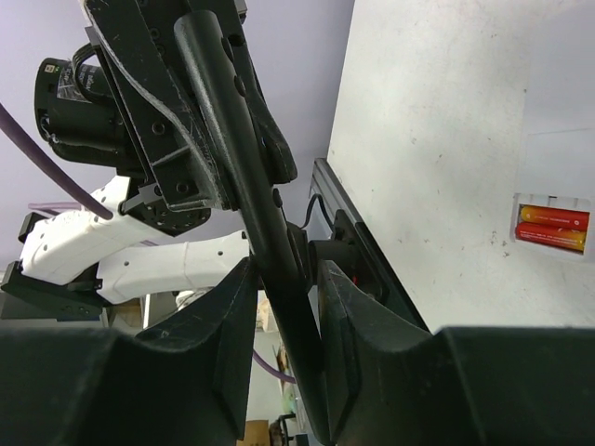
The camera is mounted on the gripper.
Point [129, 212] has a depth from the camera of 0.31 meters.
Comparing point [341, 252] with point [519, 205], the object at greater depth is point [341, 252].
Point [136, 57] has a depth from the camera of 0.15 meters.
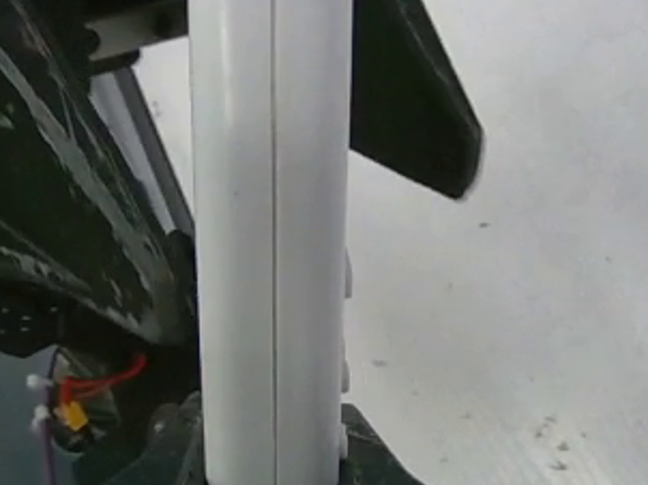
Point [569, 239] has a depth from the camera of 0.36 meters.
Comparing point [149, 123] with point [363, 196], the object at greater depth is point [149, 123].
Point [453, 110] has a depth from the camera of 0.15 meters.
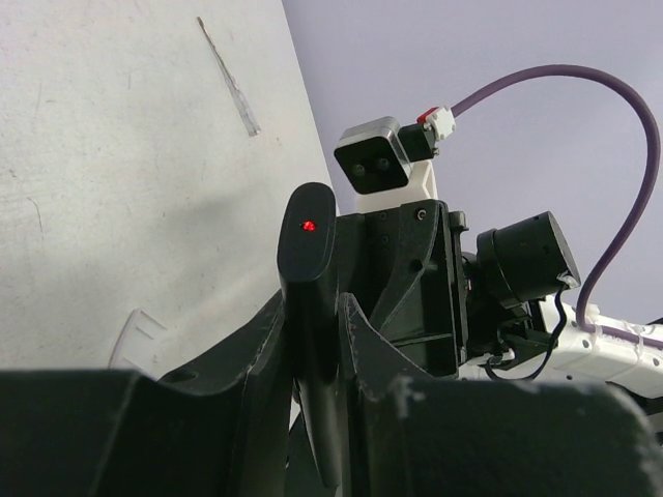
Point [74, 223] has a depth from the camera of 0.26 meters.
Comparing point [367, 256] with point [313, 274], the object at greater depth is point [367, 256].
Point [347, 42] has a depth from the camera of 0.70 meters.
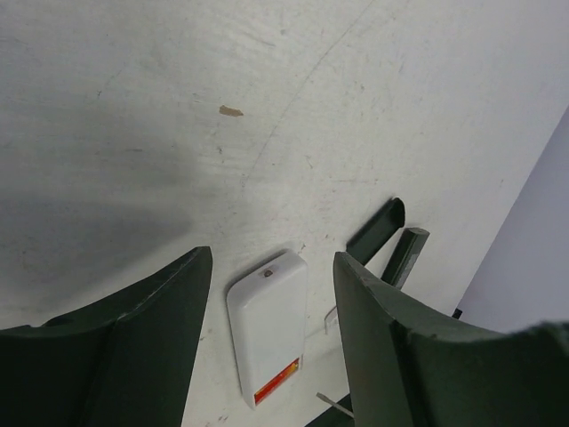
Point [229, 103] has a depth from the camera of 0.15 meters.
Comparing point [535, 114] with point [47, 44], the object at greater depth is point [535, 114].
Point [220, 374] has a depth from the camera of 0.24 meters.
